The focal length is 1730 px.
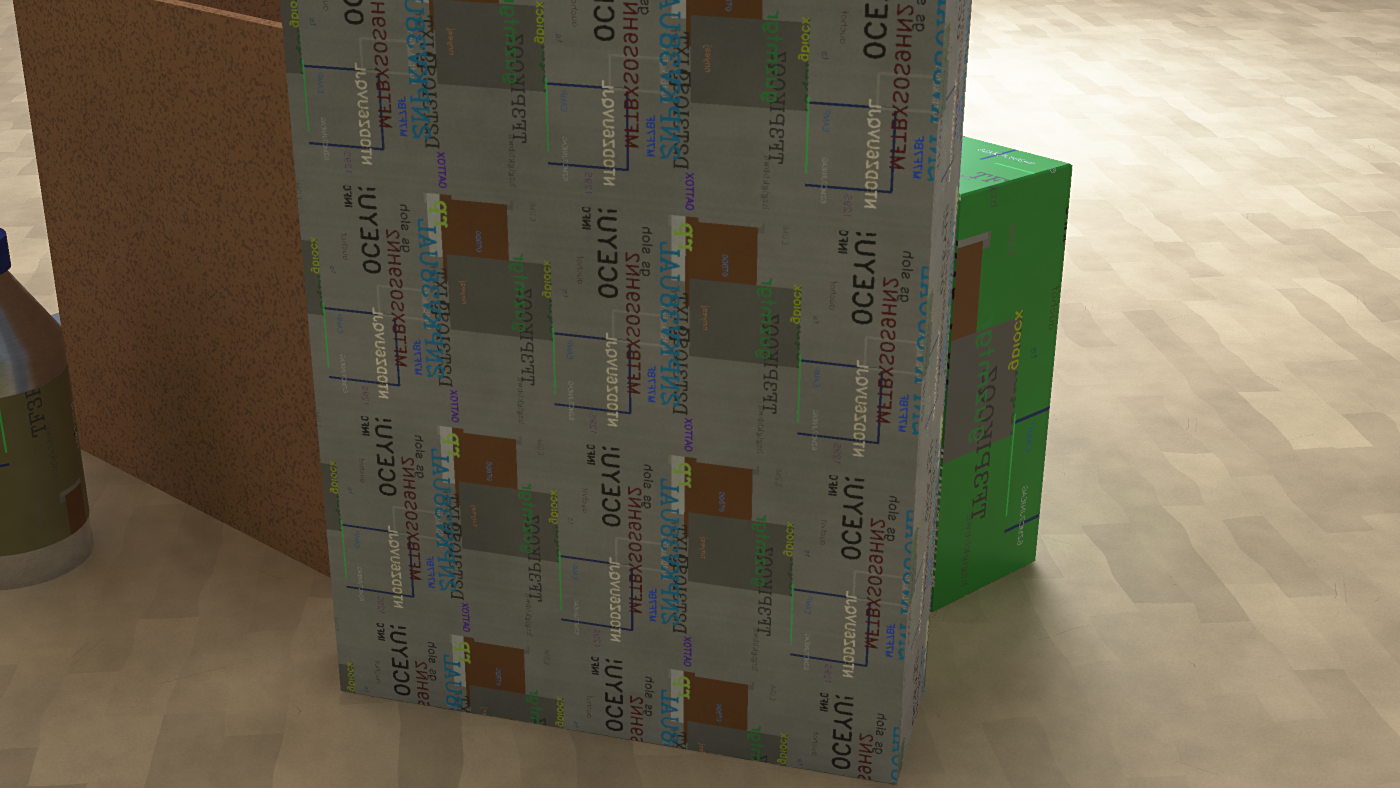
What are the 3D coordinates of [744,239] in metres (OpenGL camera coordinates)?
(0.013, 0.046, -0.509)

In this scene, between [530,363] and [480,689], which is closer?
[530,363]

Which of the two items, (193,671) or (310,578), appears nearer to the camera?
(193,671)

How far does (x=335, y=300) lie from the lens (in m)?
0.555

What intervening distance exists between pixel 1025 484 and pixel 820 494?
0.178 metres

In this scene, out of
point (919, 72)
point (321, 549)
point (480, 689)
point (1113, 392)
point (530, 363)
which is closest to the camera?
point (919, 72)

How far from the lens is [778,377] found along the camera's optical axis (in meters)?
0.523

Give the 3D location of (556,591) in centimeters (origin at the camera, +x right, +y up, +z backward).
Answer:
(-4.8, -6.6, -57.5)

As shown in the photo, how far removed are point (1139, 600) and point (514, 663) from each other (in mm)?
254

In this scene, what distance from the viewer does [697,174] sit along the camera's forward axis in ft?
1.659

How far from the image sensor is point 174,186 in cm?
68.3

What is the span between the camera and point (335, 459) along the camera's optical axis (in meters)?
0.579

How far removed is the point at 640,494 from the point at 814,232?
107 mm

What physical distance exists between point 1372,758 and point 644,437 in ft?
0.891

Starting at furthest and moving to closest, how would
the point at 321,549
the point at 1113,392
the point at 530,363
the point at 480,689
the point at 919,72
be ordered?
the point at 1113,392 → the point at 321,549 → the point at 480,689 → the point at 530,363 → the point at 919,72

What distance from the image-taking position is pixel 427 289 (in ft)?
1.787

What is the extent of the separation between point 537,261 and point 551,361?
0.108 feet

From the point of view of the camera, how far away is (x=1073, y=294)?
1007 mm

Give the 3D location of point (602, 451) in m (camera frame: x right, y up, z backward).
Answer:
(-0.031, -0.018, -0.550)

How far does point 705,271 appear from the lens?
1.695 ft

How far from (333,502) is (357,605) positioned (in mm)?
40

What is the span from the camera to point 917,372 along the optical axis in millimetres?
511

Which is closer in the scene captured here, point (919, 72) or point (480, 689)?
point (919, 72)
